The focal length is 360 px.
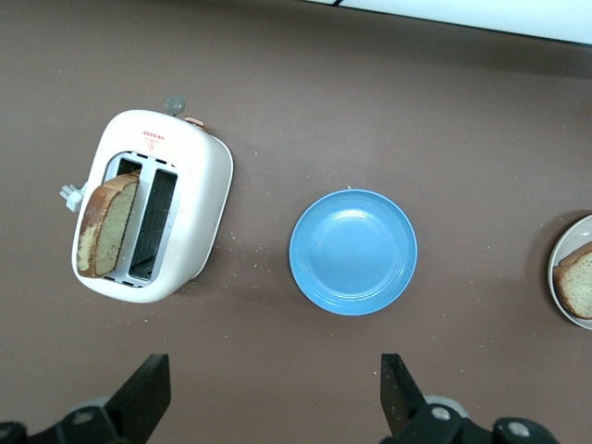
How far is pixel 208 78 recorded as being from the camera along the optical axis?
547 millimetres

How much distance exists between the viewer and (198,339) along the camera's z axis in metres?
0.583

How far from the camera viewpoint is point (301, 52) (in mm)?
549

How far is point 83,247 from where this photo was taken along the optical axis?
1.115 ft

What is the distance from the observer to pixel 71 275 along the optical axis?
1.860 ft

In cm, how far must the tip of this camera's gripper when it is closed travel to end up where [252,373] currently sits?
47.0

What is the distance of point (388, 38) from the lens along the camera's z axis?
55.2 cm

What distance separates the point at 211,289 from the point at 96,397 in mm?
265

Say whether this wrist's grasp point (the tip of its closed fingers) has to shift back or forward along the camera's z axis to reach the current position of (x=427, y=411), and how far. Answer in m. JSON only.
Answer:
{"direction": "back", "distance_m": 0.058}

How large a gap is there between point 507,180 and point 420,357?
0.324m

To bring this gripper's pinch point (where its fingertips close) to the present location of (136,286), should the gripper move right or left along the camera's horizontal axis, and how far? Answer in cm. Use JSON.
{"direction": "left", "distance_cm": 17.8}

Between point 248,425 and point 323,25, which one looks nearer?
point 323,25

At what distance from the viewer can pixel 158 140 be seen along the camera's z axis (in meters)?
0.394

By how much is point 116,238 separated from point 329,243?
0.306m

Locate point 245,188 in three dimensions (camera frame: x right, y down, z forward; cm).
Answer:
(-8.4, -5.9, 56.4)

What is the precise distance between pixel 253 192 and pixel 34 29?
405 mm

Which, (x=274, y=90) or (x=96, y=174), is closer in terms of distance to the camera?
(x=96, y=174)

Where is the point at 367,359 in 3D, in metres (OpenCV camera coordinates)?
(0.114, 0.222, 0.596)

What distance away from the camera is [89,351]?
22.79 inches

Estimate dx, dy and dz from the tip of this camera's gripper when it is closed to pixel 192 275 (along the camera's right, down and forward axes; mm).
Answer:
(-138, 6, 336)

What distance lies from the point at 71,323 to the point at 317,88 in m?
0.543

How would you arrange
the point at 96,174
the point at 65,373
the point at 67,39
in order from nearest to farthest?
the point at 96,174
the point at 67,39
the point at 65,373

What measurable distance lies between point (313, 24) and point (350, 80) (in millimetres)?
101

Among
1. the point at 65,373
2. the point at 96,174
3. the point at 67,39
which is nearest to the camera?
the point at 96,174

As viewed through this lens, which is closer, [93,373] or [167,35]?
[167,35]

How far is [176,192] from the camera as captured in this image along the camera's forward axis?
0.404 metres

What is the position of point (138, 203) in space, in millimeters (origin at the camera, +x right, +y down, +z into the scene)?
(-183, -25, 405)
